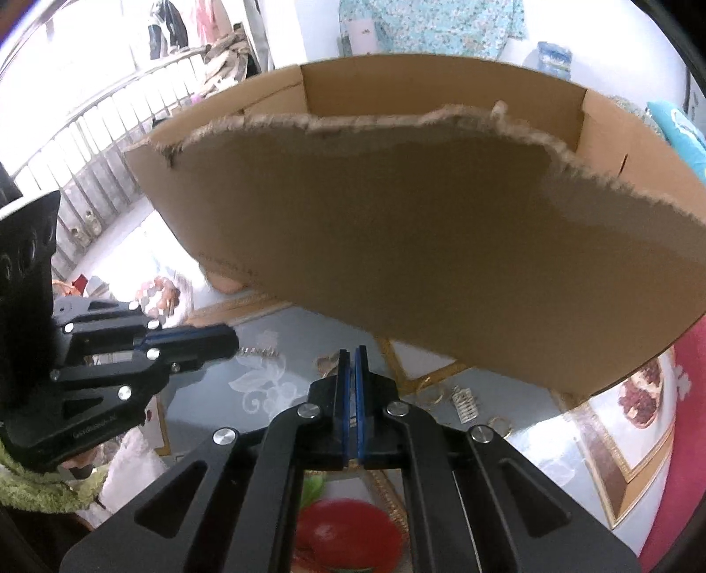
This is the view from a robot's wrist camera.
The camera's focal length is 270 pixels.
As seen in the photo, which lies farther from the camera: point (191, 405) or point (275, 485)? Point (191, 405)
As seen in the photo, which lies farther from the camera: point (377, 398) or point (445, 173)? Point (377, 398)
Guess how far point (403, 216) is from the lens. 68 millimeters
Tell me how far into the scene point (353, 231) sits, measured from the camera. 83 millimeters
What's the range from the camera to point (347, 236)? 86 millimeters
